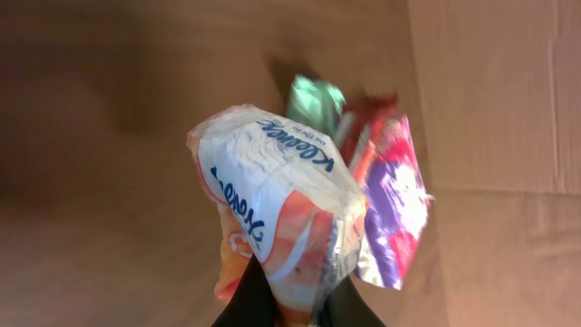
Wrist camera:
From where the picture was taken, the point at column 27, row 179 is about 12.7 cm away.
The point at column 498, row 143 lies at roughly 44.3 cm from the camera.
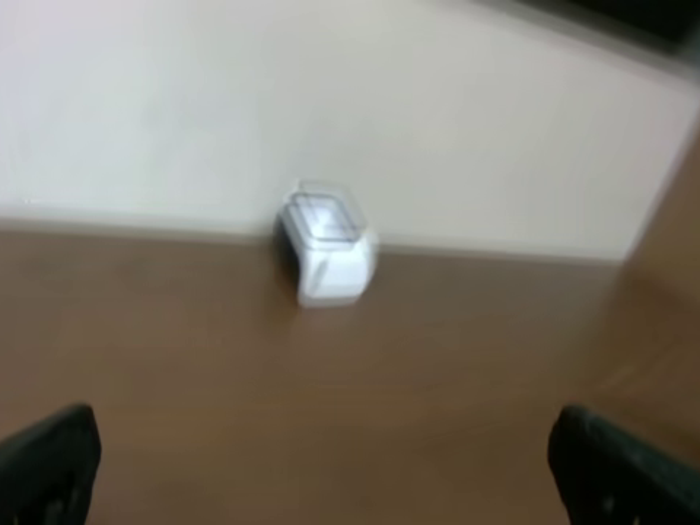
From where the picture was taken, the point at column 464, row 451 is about 39.3 cm away.
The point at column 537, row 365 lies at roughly 55.4 cm from the camera.
